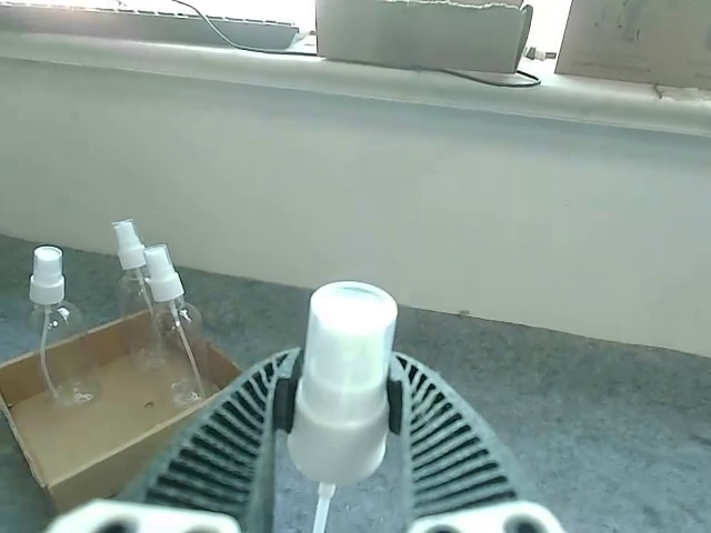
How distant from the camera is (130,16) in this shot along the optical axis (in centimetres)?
49.3

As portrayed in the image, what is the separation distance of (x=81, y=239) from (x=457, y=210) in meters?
0.50

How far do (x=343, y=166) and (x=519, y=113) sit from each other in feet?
0.60

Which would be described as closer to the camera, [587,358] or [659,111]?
[659,111]

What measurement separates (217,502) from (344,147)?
0.46 metres

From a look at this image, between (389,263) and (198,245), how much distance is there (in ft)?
0.80

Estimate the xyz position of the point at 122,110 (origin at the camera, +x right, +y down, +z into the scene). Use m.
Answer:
(-0.274, -0.175, 0.562)

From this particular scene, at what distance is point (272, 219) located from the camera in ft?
1.90

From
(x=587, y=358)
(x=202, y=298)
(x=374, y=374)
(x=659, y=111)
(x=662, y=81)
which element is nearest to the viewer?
(x=374, y=374)

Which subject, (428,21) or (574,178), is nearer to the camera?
(428,21)

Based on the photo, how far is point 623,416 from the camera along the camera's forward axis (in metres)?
0.45

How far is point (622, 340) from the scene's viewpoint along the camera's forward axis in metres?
0.54

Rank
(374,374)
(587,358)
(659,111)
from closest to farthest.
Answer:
1. (374,374)
2. (659,111)
3. (587,358)

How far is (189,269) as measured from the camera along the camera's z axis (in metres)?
0.64

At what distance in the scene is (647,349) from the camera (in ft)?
1.74

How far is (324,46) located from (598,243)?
324 millimetres

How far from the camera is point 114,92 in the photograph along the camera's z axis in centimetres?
55.3

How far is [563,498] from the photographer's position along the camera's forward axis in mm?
379

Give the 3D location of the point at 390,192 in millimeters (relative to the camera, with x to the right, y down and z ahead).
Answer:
(23, -78, 528)

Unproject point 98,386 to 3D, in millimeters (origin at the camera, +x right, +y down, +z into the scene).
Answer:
(-242, 108, 450)

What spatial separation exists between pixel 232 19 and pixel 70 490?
421mm

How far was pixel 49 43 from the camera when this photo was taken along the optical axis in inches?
20.44

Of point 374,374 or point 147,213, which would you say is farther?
point 147,213
